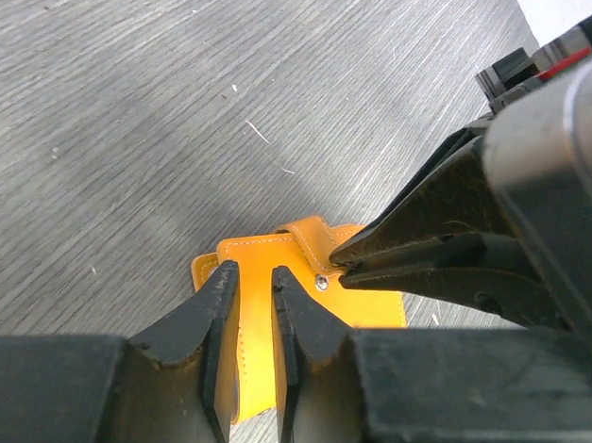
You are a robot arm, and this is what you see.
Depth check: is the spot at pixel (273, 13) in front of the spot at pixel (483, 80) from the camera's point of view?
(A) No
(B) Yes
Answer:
A
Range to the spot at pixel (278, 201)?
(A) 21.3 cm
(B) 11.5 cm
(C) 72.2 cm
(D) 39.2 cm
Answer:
A
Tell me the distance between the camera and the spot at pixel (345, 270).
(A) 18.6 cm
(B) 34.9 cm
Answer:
A
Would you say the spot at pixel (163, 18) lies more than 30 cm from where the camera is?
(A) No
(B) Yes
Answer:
A
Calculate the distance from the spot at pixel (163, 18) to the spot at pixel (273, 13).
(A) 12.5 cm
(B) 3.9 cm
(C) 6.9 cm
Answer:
C
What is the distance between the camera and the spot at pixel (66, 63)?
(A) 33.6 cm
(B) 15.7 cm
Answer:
B
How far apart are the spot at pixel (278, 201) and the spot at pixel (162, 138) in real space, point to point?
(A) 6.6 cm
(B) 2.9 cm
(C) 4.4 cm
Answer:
A
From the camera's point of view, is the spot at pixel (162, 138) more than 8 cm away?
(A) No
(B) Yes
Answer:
B
